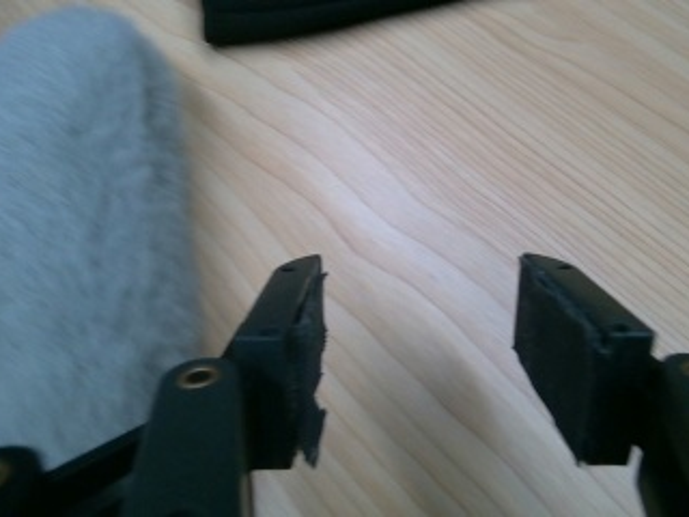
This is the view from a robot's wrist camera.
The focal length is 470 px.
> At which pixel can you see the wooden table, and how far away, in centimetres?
x=571, y=138, 16 centimetres
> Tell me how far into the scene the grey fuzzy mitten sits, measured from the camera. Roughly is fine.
Approx. 14 centimetres.
